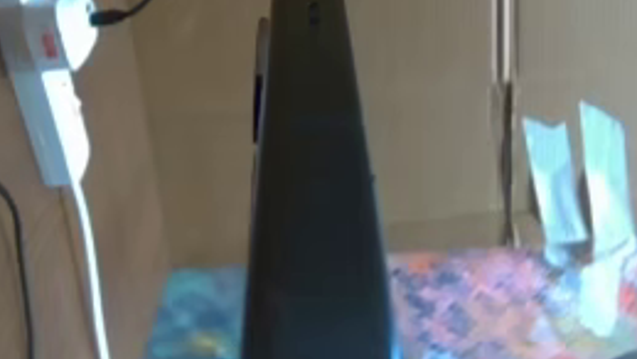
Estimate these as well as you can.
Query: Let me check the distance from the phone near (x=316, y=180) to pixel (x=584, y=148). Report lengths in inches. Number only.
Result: 38.3
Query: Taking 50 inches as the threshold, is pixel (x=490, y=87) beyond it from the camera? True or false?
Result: False
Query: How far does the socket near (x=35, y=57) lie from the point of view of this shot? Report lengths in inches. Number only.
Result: 20.3
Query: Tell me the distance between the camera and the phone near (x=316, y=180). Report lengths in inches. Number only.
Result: 3.2
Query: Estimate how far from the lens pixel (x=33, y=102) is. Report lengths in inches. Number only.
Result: 21.7
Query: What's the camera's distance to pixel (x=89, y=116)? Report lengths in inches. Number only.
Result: 28.4
